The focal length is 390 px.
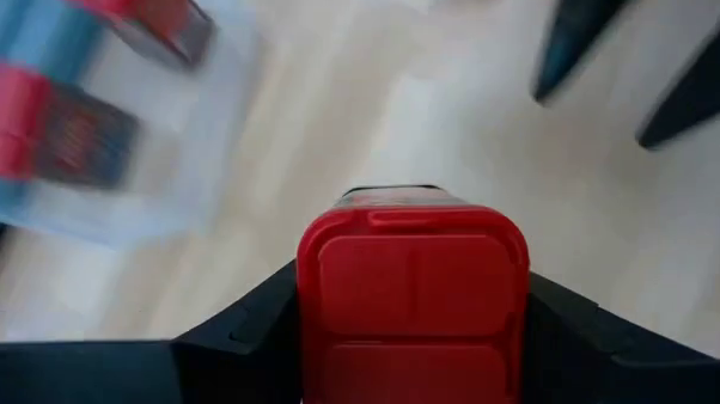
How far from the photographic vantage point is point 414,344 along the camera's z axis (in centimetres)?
7.6

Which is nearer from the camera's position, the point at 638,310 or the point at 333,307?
the point at 333,307

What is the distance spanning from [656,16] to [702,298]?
0.18 meters

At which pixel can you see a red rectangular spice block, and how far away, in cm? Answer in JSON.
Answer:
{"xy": [412, 299], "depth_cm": 7.5}

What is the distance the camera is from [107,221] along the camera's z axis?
11.44 inches

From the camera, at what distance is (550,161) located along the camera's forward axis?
0.26 meters

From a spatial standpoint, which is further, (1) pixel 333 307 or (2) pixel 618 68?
(2) pixel 618 68

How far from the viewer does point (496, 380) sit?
0.08 meters

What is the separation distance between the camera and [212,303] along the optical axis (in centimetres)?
27.6

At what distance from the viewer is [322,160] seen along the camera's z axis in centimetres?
27.5

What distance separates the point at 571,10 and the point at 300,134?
179mm

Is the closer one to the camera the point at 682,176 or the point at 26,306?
the point at 682,176

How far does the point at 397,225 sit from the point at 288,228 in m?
0.21

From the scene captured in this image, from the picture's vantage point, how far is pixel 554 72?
0.17 m

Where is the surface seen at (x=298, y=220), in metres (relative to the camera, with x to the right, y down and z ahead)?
(-0.044, 0.013, 0.273)

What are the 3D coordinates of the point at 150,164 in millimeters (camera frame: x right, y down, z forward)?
(-159, -29, 291)

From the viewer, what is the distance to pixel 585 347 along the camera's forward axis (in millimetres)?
62

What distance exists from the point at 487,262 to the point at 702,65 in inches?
7.38
